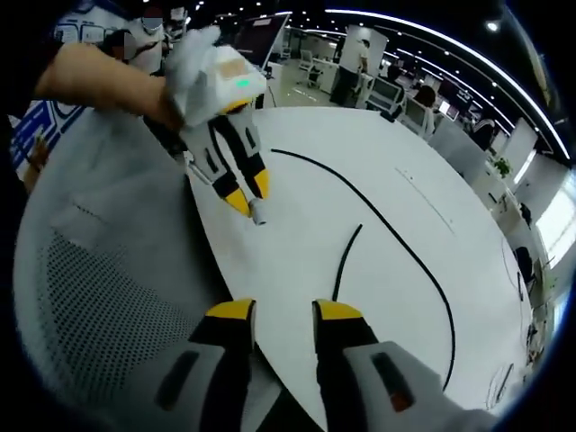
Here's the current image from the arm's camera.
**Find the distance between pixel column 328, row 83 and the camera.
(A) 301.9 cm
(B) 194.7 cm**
A

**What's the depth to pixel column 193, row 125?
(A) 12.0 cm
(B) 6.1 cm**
A

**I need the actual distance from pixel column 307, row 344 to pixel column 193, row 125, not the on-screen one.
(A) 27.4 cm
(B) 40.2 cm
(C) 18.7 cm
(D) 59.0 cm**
A

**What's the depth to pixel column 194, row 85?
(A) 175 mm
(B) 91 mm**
B

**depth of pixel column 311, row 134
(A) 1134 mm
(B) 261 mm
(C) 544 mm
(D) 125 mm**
C

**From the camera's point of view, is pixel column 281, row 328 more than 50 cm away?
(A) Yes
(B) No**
B

